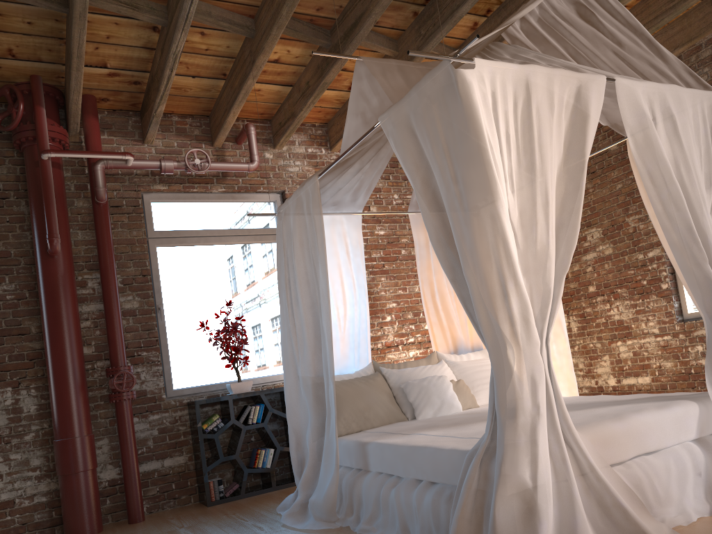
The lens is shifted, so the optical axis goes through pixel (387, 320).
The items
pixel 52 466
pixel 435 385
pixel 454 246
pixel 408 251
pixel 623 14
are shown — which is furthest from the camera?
pixel 408 251

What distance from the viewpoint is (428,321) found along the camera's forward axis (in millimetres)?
4953

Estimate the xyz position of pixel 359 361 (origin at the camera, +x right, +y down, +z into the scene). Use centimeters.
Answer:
(-20, 31, 458)

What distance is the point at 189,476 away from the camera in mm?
5104

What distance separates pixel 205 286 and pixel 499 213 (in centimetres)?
368

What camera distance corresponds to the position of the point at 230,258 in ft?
18.4

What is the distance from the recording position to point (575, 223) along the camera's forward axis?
8.66 feet

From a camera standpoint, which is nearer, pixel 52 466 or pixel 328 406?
pixel 328 406

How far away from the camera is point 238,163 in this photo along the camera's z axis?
5250 millimetres

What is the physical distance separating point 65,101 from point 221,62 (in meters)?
1.28

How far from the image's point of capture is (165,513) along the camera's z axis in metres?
4.86

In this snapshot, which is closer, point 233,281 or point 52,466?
point 52,466

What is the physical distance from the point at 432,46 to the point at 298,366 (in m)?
2.56

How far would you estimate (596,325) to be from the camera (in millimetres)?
6458

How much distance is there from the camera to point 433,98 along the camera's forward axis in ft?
8.58

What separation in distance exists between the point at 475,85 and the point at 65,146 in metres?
3.69

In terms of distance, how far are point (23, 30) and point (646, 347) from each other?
5.71 metres

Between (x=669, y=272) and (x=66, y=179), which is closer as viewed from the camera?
(x=66, y=179)

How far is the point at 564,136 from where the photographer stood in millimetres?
2757

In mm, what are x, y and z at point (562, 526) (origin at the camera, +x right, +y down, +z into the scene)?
(677, 791, 2354)

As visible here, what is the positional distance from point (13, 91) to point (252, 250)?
2.19 m

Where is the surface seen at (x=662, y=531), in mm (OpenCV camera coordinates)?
(1150, 877, 2543)

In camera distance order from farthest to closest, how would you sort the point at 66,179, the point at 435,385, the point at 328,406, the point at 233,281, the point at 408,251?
the point at 408,251, the point at 233,281, the point at 66,179, the point at 435,385, the point at 328,406
